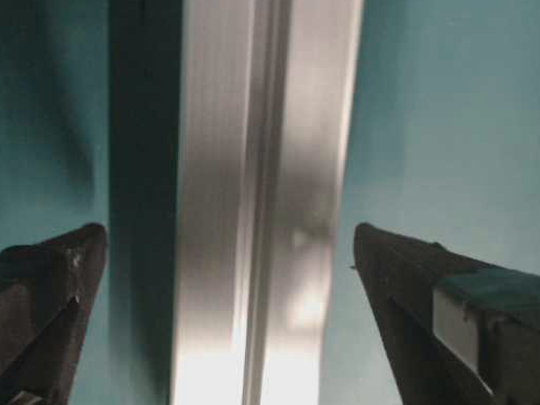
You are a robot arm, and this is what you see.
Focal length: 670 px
depth from camera for the surface at (53, 136)
Answer in inches. No need to be exact. Answer in a sentence. Answer: The camera sees the surface at (53, 136) at a depth of 6 inches.
I need to know: is the surface at (129, 215) over 3 inches from the camera? Answer: yep
Can you tell how far the surface at (476, 202) is from the camera? Answer in inches. No need to be exact. Answer in a sentence. Answer: The distance from the camera to the surface at (476, 202) is 7 inches.
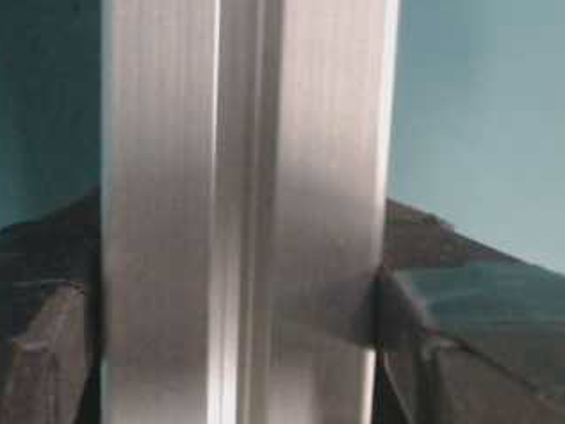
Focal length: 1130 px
depth from camera for the surface at (145, 47)
Answer in inches. No need to be exact. Answer in a sentence. Answer: The camera sees the surface at (145, 47) at a depth of 4 inches.
I need to know: is the surface at (118, 173) over 2 inches from the camera? Answer: yep
Can you tell how far the surface at (344, 234) is from the camera? Answer in inches. No need to be exact. Answer in a sentence. Answer: The distance from the camera to the surface at (344, 234) is 4 inches.
